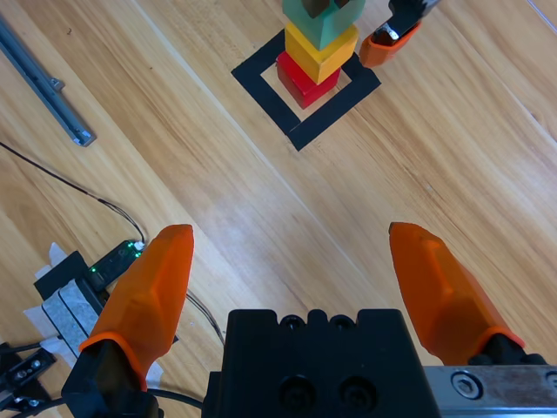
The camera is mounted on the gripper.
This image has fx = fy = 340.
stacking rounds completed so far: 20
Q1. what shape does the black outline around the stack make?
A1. a square

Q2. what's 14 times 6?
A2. 84

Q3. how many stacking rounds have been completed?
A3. 20 rounds

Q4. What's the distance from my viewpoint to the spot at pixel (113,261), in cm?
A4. 31.8 centimetres

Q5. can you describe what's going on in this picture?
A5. a gripper with two orange fingertips is open over a wooden surface. near the top, a stack of red, yellow and green blocks stands inside a black outline, with another orange-tipped gripper next to it. there are also some cables and a small device with green lights on the left.

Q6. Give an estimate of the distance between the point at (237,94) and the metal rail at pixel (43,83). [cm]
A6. 18.5 centimetres

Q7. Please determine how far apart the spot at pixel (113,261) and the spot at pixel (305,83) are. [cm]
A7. 23.7 centimetres

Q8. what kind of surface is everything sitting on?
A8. a light wood-grain surface

